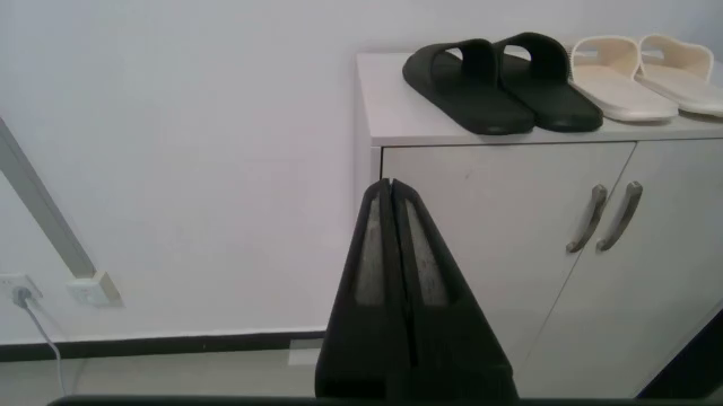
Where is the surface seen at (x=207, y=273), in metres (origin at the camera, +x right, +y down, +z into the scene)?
(-0.268, 0.116, 0.654)

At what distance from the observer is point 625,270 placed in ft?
1.255

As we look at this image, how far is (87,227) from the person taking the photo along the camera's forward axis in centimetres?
57.6

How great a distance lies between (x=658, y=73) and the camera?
13.52 inches

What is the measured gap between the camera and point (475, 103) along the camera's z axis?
0.287 metres

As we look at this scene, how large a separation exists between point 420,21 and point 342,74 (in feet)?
0.373

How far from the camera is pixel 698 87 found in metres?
0.324

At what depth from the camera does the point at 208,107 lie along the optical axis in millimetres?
481

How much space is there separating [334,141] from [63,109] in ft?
1.150

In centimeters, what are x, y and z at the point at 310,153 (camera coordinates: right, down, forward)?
(-6.9, -7.8, 52.9)

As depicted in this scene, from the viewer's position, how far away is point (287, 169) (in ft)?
1.774

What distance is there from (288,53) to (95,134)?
285 mm

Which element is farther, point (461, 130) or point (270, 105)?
point (270, 105)

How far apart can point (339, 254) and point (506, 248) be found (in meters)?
0.347

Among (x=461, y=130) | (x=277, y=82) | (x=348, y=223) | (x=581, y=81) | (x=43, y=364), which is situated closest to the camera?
(x=461, y=130)

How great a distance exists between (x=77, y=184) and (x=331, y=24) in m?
0.430

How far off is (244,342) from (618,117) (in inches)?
29.08

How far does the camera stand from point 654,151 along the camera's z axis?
293 mm

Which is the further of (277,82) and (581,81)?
(277,82)

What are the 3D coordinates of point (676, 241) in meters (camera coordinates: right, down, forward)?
(0.319, 0.034, 0.361)

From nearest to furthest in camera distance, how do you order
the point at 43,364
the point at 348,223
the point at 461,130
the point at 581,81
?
the point at 461,130 → the point at 581,81 → the point at 348,223 → the point at 43,364

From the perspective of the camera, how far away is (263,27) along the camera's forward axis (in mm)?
432
